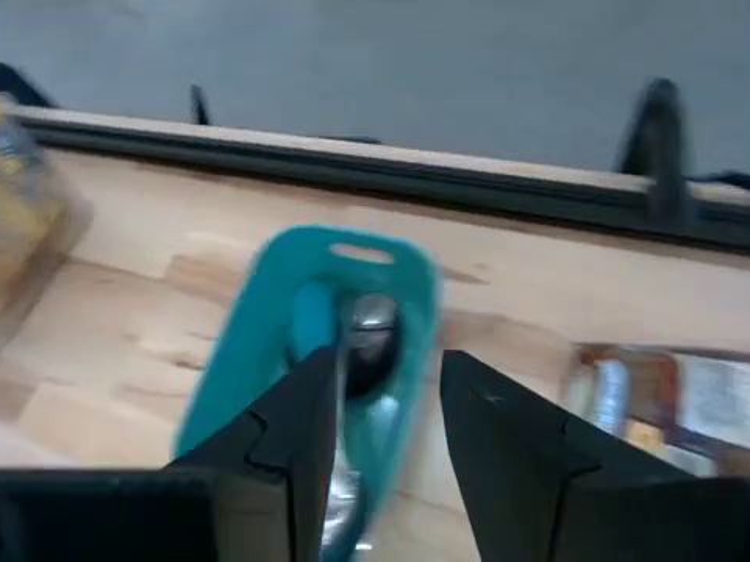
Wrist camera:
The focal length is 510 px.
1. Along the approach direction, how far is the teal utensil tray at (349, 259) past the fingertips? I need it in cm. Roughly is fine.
Around 19 cm
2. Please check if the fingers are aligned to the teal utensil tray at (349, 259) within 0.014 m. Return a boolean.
False
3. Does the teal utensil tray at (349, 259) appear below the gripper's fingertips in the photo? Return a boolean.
False
